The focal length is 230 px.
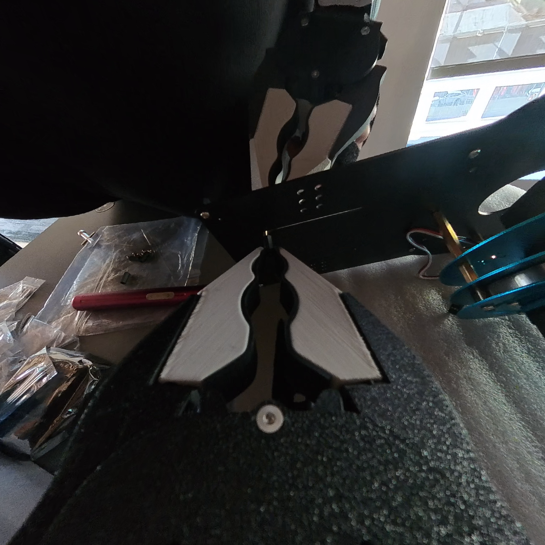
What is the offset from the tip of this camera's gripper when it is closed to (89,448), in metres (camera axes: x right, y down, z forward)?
(-0.039, 0.054, -0.102)

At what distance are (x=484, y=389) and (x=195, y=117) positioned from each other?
0.972 ft

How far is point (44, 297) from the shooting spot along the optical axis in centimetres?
29.3

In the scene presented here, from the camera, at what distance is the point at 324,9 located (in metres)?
0.161

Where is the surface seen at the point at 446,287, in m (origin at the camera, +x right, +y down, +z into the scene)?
(0.154, 0.014, 0.203)

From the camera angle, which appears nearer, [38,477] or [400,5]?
[38,477]

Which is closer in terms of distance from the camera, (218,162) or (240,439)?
(240,439)

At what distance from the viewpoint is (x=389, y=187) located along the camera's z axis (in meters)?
0.134

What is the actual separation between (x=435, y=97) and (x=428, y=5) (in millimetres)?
757

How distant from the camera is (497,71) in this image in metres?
1.425

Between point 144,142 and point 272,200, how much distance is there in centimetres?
13.4

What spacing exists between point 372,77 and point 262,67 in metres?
0.079

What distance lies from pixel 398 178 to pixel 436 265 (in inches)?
5.19

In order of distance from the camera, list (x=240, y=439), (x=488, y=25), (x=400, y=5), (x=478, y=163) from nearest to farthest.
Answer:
(x=240, y=439)
(x=478, y=163)
(x=400, y=5)
(x=488, y=25)

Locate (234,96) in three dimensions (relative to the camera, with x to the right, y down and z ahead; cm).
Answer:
(-3.2, -15.1, 19.7)

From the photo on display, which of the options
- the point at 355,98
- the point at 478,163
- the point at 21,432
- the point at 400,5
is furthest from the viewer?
the point at 400,5

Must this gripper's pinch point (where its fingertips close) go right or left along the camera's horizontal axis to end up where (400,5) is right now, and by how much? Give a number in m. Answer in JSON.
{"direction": "right", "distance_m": 0.567}

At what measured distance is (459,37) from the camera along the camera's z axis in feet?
4.665

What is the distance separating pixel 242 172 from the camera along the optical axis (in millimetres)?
262

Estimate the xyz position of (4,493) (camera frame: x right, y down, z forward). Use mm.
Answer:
(-155, 128, 132)

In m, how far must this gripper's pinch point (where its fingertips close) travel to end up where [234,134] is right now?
0.142

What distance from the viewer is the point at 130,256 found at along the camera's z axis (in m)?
0.304

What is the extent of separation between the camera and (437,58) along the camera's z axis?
1.506 meters

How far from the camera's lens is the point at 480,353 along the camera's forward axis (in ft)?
0.553

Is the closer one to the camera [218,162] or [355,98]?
[355,98]

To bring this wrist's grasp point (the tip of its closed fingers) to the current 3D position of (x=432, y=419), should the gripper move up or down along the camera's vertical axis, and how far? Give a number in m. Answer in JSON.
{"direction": "down", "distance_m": 0.050}

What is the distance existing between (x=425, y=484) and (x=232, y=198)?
0.422 ft
